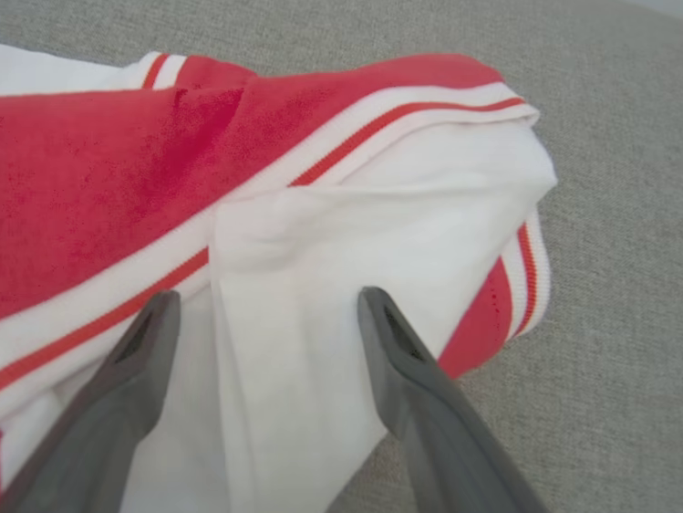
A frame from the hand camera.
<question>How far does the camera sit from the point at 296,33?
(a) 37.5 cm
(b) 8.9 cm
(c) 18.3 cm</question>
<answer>c</answer>
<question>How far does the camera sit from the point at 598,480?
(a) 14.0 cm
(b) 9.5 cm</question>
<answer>a</answer>
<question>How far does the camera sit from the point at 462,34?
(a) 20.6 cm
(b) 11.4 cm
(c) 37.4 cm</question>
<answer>a</answer>
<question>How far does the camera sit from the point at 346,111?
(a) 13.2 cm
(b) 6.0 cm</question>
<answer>a</answer>
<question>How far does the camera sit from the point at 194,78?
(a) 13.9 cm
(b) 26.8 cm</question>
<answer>a</answer>
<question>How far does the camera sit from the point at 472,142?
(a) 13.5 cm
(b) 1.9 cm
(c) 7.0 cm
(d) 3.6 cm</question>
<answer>a</answer>
